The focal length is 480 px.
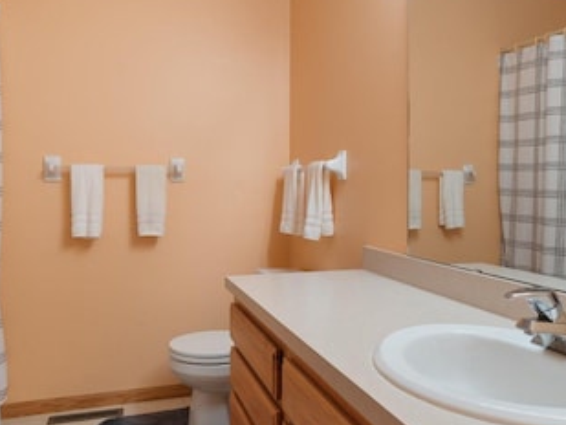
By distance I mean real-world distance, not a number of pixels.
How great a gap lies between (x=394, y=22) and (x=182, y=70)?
125cm

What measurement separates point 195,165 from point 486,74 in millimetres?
1627

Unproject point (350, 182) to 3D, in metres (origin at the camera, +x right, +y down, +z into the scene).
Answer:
(0.29, -0.13, 2.03)

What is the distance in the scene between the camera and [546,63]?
3.73 feet

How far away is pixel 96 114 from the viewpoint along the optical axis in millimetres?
2393

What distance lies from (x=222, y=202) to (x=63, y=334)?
3.36 feet

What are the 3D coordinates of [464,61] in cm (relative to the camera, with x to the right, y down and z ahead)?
(54, -45, 139)

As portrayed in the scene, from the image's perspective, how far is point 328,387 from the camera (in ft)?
3.10

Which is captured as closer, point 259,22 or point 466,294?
point 466,294

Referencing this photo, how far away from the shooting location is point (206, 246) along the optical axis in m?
2.62

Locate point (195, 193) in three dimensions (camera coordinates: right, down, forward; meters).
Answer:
(-0.47, -0.11, 2.57)

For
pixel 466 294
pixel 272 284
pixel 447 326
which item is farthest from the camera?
pixel 272 284

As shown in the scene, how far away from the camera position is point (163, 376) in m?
2.57

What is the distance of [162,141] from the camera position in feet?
8.21

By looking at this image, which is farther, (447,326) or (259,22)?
(259,22)

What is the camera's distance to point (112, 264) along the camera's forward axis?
2.47 meters

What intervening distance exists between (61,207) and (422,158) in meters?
1.77

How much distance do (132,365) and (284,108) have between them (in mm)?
1597

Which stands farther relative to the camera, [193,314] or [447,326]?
[193,314]

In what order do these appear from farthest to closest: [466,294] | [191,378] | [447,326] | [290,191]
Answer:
[290,191]
[191,378]
[466,294]
[447,326]

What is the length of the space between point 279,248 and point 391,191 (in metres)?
1.12

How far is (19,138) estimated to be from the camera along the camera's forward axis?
7.54 ft

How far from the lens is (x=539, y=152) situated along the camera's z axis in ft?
3.86
